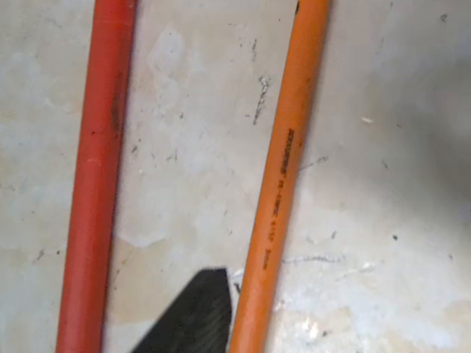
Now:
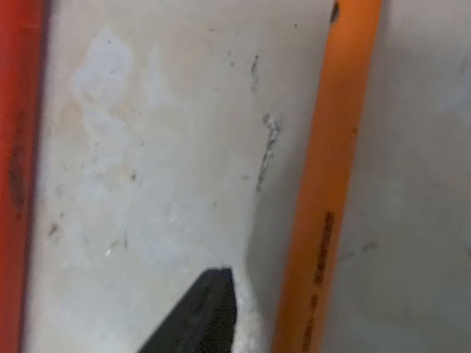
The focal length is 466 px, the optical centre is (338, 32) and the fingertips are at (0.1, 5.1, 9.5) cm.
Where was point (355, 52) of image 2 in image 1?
[309, 35]
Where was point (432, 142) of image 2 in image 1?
[362, 92]
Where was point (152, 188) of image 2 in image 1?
[192, 122]
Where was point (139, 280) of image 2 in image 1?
[183, 180]
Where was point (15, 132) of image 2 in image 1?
[115, 86]
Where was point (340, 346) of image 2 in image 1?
[302, 223]
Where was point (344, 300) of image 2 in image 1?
[305, 193]
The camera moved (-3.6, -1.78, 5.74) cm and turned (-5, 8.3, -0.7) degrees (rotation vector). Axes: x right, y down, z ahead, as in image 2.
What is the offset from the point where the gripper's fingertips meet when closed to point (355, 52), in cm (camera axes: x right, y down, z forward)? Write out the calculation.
In image 1: (309, 35)
Lens distortion: small
Without the rotation = (309, 35) rotated by (5, -8.3, 0.7) degrees = (240, -7)
Shift in x = 240 - 355 = -115 px
Pixels from centre = 240 - 338 = -98 px
Depth = (focal length * move right - pixels from centre * move ahead) / shift = (466 * (-3.6) - (-98) * 5.74) / (-115) = (-1677.6 - (-562.52)) / (-115) = -1115.08 / (-115) = 9.7 cm
Right of the camera = (x - centre x) * depth / focal length = (355 - 338) * 9.7 / 466 = 0.4 cm
Down from the camera = (y - centre y) * depth / focal length = (52 - 32) * 9.7 / 466 = 0.4 cm
From the fingertips = (right, down, depth) - fingertips = (0.4, 0.4, 9.7) - (0.1, 5.1, 9.5) = (0.3, -4.7, 0.2) cm
Is that point where the fingertips would close? no
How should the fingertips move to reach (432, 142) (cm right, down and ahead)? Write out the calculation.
In image 1: (362, 92)
Lens distortion: small
Without the rotation = (362, 92) rotated by (5, -8.3, 0.7) degrees = (294, 51)
Shift in x = 294 - 432 = -138 px
Pixels from centre = 294 - 338 = -44 px
Depth = (focal length * move right - pixels from centre * move ahead) / shift = (466 * (-3.6) - (-44) * 5.74) / (-138) = (-1677.6 - (-252.56)) / (-138) = -1425.04 / (-138) = 10.3 cm
Right of the camera: about 2.1 cm
Down from the camera: about 2.3 cm
From the fingertips = (right, down, depth) - fingertips = (2.1, 2.3, 10.3) - (0.1, 5.1, 9.5) = (2.0, -2.8, 0.8) cm
Is that point where the fingertips would close? no
